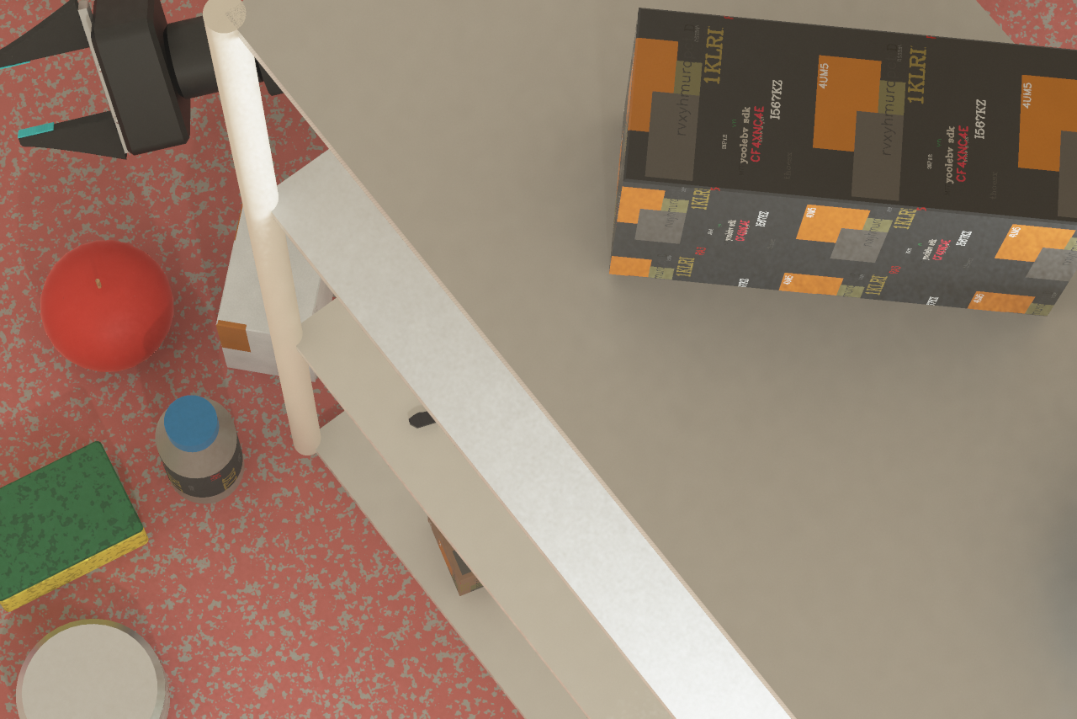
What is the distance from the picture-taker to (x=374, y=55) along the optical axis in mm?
1084

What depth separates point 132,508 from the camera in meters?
1.619

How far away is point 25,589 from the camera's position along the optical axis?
161.0 cm

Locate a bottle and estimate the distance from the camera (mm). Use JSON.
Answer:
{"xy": [199, 449], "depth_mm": 1576}

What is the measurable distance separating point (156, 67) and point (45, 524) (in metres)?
0.272

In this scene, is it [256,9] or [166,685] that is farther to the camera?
[166,685]

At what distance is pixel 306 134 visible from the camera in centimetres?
173.0

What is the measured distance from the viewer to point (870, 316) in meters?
1.057

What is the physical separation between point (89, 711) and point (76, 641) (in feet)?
0.137

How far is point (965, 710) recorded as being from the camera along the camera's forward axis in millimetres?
1012

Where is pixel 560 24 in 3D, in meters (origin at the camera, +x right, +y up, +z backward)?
(0.009, 0.131, -1.090)

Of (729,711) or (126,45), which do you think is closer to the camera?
(729,711)

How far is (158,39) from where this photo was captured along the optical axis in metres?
1.581

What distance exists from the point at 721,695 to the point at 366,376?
33.2 cm

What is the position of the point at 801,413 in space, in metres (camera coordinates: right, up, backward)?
(0.099, -0.020, -1.044)

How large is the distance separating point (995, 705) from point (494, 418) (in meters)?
0.318

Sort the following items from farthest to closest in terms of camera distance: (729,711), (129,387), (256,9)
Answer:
1. (129,387)
2. (729,711)
3. (256,9)

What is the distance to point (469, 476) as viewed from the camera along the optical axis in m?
1.450
